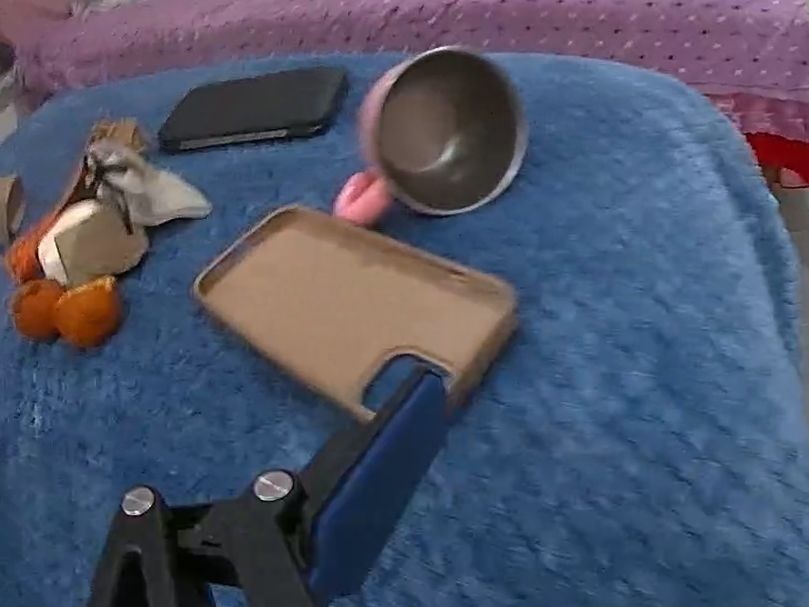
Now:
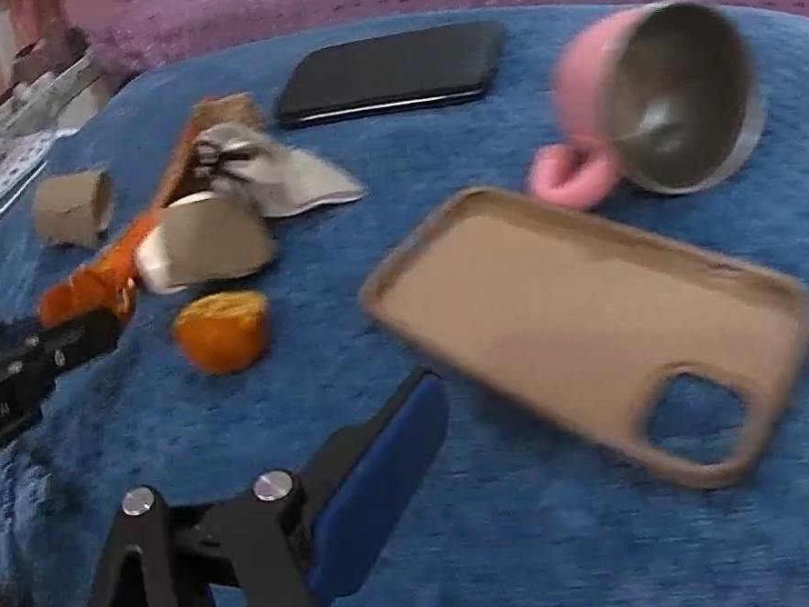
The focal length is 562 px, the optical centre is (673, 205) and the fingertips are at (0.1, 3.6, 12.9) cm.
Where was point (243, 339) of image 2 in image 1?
[102, 315]
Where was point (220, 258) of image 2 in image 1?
[98, 255]
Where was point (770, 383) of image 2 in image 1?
[465, 366]
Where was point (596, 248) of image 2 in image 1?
[367, 256]
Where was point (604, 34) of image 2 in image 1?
[383, 77]
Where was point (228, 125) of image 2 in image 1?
[111, 143]
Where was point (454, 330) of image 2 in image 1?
[253, 315]
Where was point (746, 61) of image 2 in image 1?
[516, 102]
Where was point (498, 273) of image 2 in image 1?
[293, 273]
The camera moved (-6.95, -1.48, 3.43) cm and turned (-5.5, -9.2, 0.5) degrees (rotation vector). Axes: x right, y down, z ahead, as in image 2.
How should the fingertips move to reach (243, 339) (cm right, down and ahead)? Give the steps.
Match in image 1: (102, 315)
Lens distortion: too large to triangulate
Depth by eye ≈ 15.4 cm
Right of the camera ≈ -15.5 cm
Down from the camera ≈ 4.8 cm
From the fingertips = (right, down, depth) - fingertips = (-15.5, 4.8, 15.4) - (0.1, 3.6, 12.9) = (-15.6, 1.2, 2.5) cm
Would the fingertips close on that exact spot? no
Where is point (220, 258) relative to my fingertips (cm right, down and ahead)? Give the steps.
Match in image 1: (98, 255)
Lens distortion: too large to triangulate
Depth by eye ≈ 17.8 cm
Right of the camera ≈ -19.1 cm
Down from the camera ≈ 2.3 cm
From the fingertips = (right, down, depth) - fingertips = (-19.1, 2.3, 17.8) - (0.1, 3.6, 12.9) = (-19.2, -1.3, 4.9) cm
Would the fingertips close on that exact spot? no
